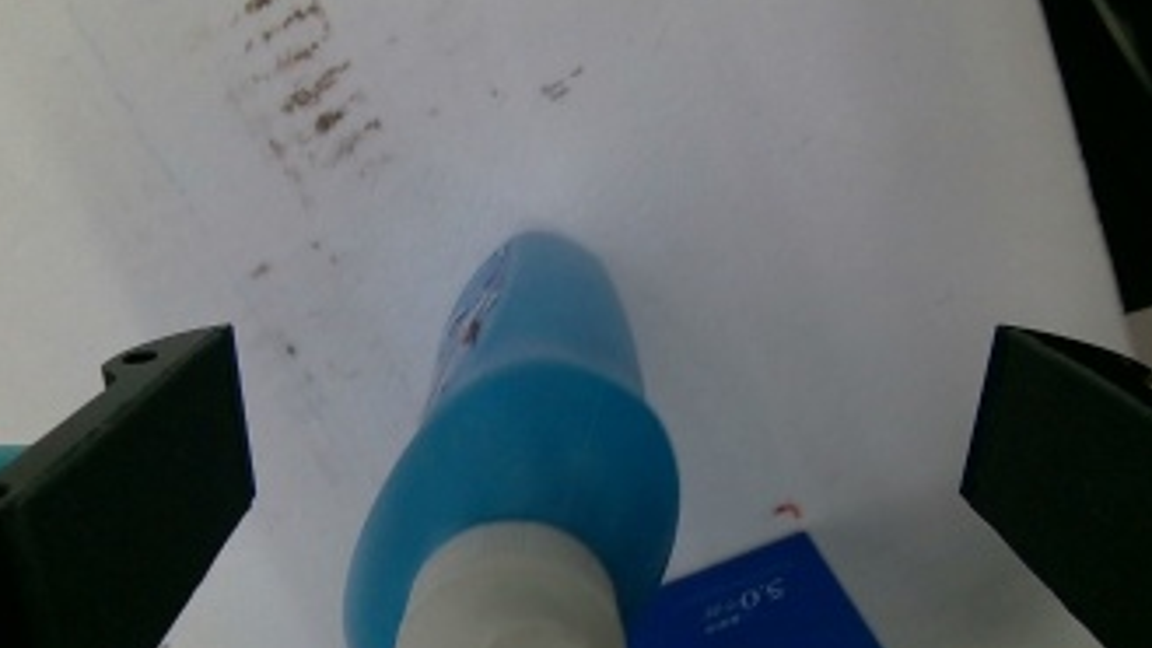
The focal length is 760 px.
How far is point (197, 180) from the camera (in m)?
0.272
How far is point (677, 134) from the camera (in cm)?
27.1
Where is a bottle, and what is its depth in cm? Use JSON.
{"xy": [516, 537], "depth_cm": 11.1}
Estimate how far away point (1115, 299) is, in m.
0.290
